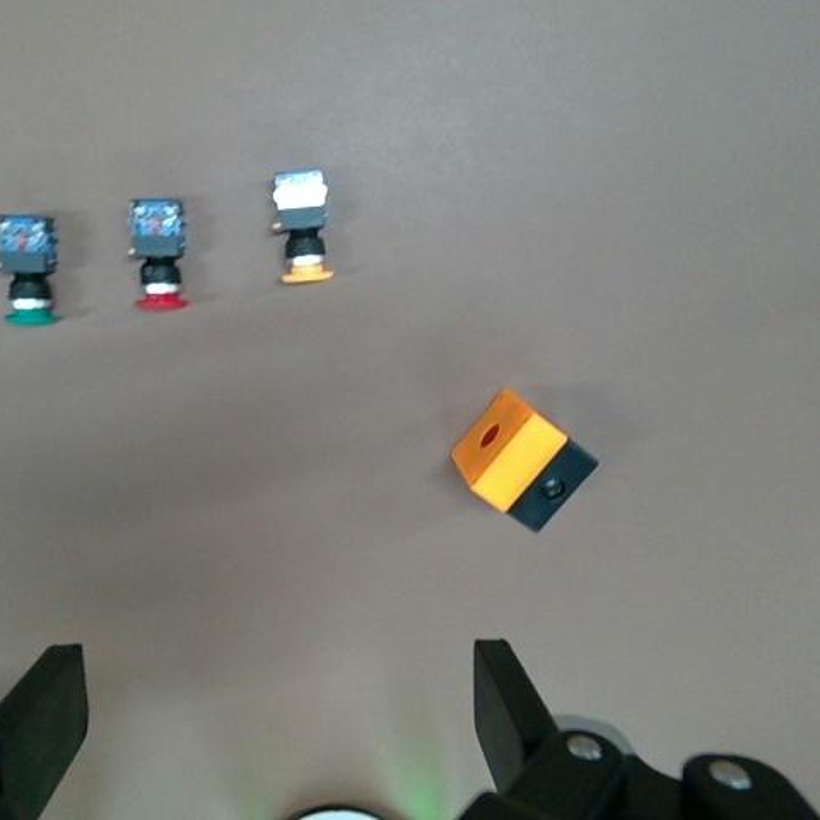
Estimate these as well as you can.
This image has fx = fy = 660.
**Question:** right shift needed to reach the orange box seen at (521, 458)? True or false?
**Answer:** True

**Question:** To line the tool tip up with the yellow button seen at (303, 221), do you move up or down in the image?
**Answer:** Move up in the image.

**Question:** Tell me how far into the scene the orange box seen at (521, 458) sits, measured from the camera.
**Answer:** About 18.8 inches from the camera.

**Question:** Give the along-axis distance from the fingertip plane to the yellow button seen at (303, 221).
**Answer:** Something like 12.9 inches.

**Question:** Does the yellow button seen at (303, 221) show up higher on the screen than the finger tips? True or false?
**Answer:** True.

